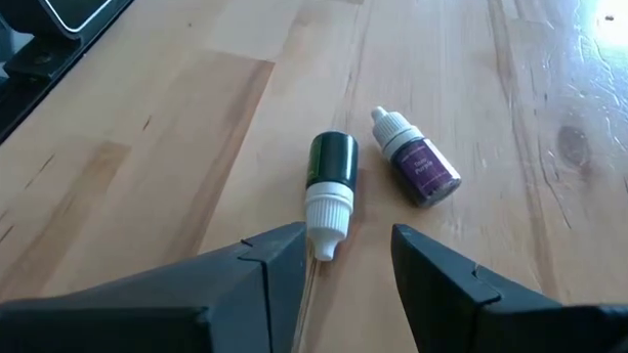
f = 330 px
- Is the green bottle at (331, 178) less than 6 centimetres from the camera? Return a boolean.
- False
- Need the farther of the dark maroon bottle at (420, 165) and the spot at (144, 44) from the camera.
- The spot at (144, 44).
- the spot at (299, 297) or the spot at (375, 90) nearer to camera
- The spot at (299, 297).
- How far is the dark maroon bottle at (420, 165) away from the green bottle at (331, 178)?
- 3.6 centimetres.
- The spot at (543, 80) is how far from the spot at (259, 166)?
- 16.8 centimetres.
